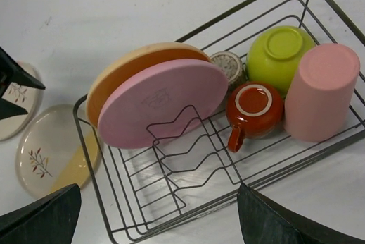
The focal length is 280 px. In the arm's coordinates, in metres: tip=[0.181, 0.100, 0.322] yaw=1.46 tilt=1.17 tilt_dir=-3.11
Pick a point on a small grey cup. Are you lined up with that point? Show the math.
Small grey cup: at (226, 64)
Going straight down, the gripper lands at: (229, 219)
Gap right in the image ≈ 0.017 m
Gap up in the image ≈ 0.237 m
Image right, in the arm's axes = (cos(yaw), sin(yaw)) = (cos(1.46), sin(1.46)) = (0.111, 0.994)
Image up, in the arm's axes = (-sin(yaw), cos(yaw)) = (-0.994, 0.111)
Move = gap right * image right + gap up * image up = 0.017 * (0.111, 0.994) + 0.237 * (-0.994, 0.111) = (-0.234, 0.043) m
Target = tip + move = (0.181, 0.100) + (-0.234, 0.043) = (-0.053, 0.143) m
Length of the move = sqrt((-0.234)^2 + 0.043^2) = 0.238 m
Lined up (within 0.02 m)? 0.238 >= 0.02, so no
